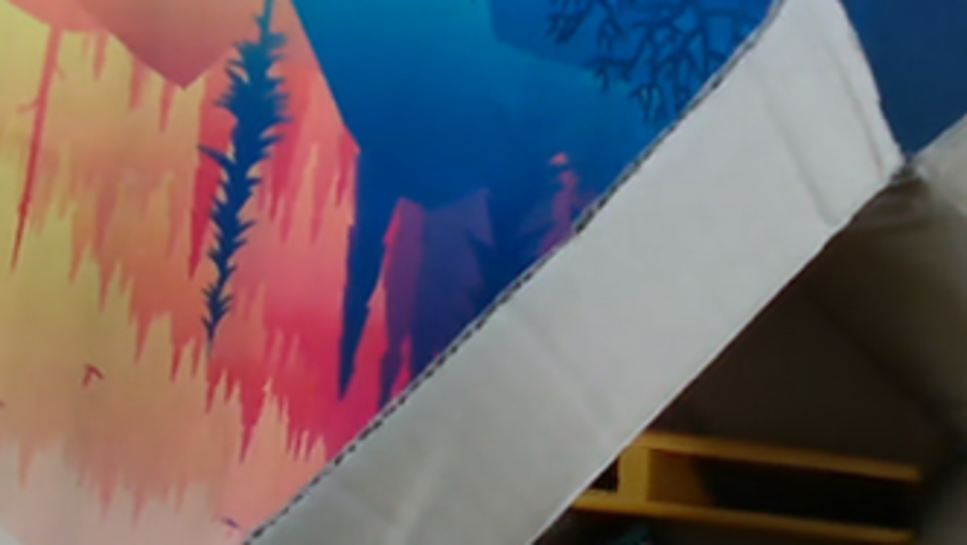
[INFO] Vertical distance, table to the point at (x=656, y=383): 146 mm
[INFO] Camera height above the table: 408 mm
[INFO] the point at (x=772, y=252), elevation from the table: 144 mm
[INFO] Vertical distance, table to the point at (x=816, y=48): 160 mm
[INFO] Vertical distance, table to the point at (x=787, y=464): 25 mm
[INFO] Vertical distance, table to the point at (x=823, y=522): 23 mm
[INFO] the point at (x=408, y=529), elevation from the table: 159 mm
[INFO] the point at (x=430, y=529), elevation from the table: 157 mm
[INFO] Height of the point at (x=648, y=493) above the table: 20 mm
